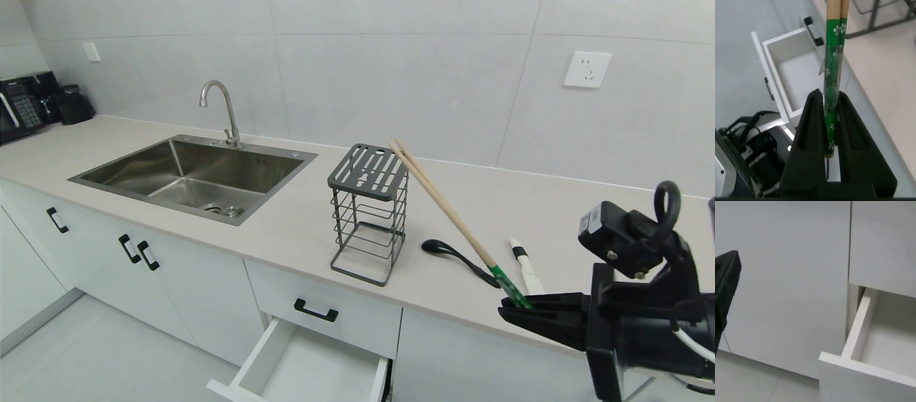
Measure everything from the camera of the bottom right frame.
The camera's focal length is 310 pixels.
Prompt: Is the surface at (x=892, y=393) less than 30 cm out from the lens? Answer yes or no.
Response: no

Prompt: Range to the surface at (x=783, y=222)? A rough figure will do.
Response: 59 cm

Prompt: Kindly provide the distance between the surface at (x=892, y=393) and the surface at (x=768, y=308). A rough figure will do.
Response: 39 cm

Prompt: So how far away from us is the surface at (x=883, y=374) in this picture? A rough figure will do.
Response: 50 cm

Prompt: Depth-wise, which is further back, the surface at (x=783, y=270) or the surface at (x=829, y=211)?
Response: the surface at (x=783, y=270)

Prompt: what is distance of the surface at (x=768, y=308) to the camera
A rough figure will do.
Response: 79 cm

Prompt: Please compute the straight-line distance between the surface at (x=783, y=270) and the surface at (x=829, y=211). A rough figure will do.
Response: 19 cm

